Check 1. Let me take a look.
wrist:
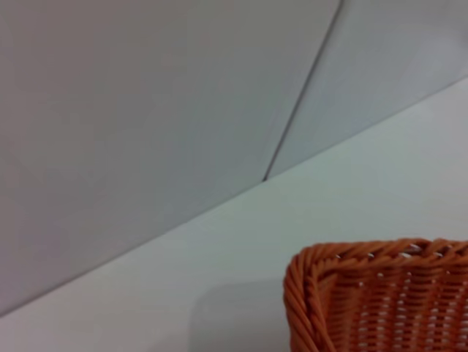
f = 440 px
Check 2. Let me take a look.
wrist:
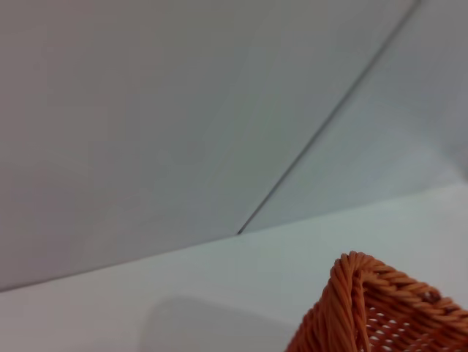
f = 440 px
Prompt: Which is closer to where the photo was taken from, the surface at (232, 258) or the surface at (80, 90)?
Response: surface at (80, 90)

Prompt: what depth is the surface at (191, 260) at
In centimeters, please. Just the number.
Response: 35.5

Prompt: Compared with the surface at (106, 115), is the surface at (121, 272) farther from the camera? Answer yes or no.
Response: yes

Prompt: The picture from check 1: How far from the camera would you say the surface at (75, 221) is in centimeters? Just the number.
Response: 24.4

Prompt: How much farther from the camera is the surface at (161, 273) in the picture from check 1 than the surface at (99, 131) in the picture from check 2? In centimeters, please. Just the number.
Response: 9.9

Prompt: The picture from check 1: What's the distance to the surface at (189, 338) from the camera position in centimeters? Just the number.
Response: 28.0

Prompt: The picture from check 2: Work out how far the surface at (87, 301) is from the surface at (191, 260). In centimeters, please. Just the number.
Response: 8.8

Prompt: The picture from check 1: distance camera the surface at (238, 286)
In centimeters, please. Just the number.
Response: 31.5

